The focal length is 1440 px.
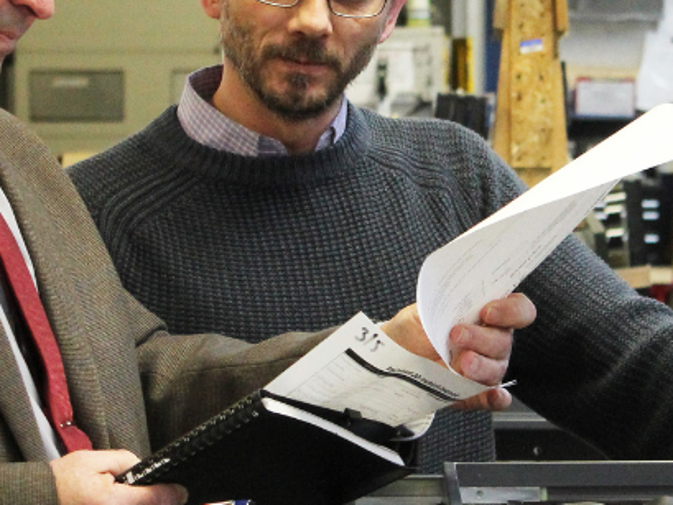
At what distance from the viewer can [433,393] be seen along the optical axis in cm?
111

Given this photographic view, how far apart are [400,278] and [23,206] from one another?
0.49 meters

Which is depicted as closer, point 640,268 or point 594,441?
point 594,441

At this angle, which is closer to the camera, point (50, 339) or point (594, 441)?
point (50, 339)

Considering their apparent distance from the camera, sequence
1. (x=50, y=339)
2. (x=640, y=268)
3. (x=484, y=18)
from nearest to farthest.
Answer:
(x=50, y=339)
(x=640, y=268)
(x=484, y=18)

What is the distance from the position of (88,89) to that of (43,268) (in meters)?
6.87

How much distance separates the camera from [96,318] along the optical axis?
127 cm

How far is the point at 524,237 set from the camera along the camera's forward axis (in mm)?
1001

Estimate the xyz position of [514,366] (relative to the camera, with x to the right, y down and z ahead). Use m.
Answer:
(0.21, 0.13, 1.68)

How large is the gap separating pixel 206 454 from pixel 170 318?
55 cm

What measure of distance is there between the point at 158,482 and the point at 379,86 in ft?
15.2

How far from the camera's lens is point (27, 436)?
3.63 feet

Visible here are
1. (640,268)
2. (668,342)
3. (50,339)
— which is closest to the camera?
(50,339)

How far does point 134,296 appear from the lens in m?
1.55

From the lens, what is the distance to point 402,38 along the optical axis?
5827mm

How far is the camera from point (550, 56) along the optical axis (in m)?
4.19

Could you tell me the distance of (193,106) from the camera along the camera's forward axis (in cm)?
164

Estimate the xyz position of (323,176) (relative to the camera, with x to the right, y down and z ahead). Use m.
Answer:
(-0.01, -0.09, 1.63)

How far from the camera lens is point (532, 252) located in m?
1.05

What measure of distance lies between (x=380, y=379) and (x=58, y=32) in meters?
7.15

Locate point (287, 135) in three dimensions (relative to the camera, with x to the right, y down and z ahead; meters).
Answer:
(-0.05, -0.13, 1.60)

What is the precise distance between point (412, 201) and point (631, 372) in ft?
1.04

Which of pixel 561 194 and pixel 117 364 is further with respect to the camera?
pixel 117 364
